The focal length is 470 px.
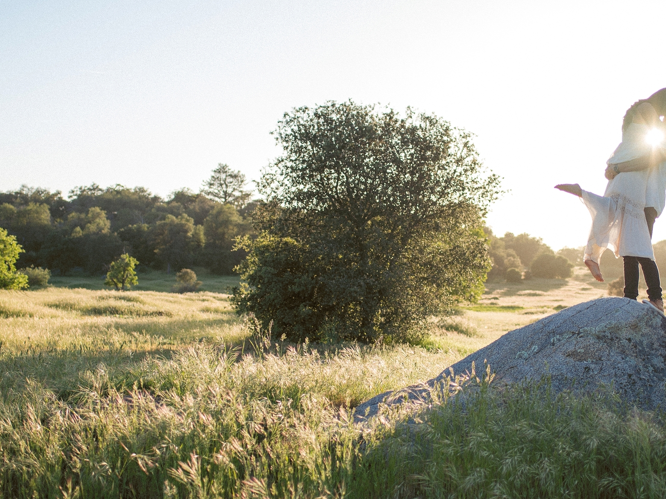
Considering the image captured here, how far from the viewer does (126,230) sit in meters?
68.6

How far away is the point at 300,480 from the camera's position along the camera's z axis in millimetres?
3298

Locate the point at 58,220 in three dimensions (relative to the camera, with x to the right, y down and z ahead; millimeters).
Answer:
(-39718, -4274, 69632)

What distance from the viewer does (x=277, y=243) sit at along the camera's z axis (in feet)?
51.6

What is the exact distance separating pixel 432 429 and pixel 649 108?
4581mm

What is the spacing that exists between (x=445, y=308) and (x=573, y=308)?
952 cm

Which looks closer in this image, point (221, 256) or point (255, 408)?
point (255, 408)

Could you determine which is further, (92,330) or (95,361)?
(92,330)

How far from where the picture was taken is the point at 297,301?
15188 mm

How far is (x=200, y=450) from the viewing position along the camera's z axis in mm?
3650

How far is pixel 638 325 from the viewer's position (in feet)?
16.6

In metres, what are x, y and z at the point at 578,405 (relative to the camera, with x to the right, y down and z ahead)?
(2.06, 1.31, 3.84)

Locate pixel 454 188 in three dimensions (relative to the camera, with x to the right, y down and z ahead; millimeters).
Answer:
(3916, -1952, 14965)

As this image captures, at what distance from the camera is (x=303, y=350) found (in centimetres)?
981

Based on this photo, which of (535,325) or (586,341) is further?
(535,325)

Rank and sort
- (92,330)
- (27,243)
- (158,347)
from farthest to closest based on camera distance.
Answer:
(27,243)
(92,330)
(158,347)

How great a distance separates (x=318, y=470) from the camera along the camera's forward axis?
130 inches

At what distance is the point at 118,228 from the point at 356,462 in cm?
7563

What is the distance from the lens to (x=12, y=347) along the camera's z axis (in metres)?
9.33

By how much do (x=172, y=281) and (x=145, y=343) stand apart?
5016cm

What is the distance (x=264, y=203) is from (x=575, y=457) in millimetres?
13383

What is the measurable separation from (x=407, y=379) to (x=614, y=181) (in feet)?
11.6

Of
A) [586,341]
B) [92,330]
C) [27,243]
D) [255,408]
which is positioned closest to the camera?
[255,408]
